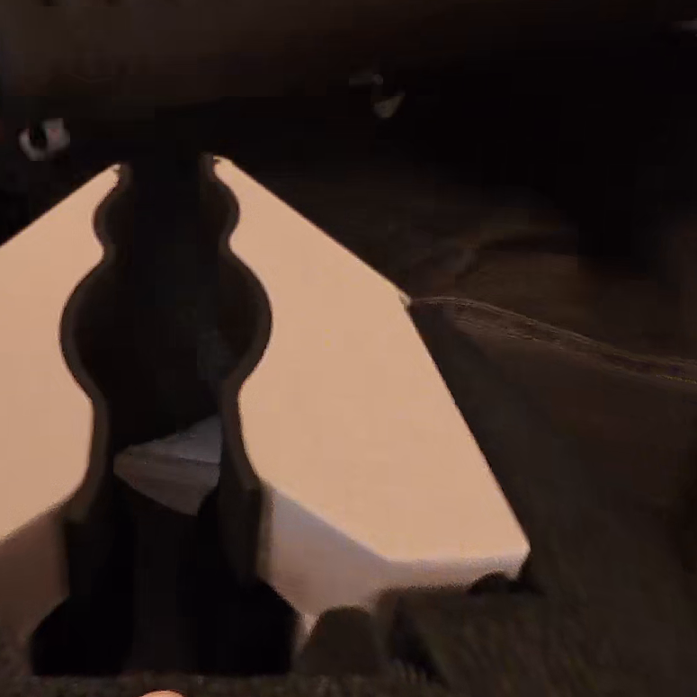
<question>Work out how far point (477, 643) is from point (22, 409). Report lengths in mm. Number only.</question>
<answer>49</answer>
<question>From where this photo was taken, how far away is point (668, 660) in mm? Number only.</question>
<answer>71</answer>
<question>Given 200 millimeters, is point (287, 377) nearer the camera than that?</question>
<answer>yes</answer>
<question>Depth reading at point (570, 281) in mm? Number only.</question>
<answer>367</answer>
<question>Please give distance of point (570, 281) from point (287, 377). Report lengths in mm. Number only.</question>
<answer>301</answer>
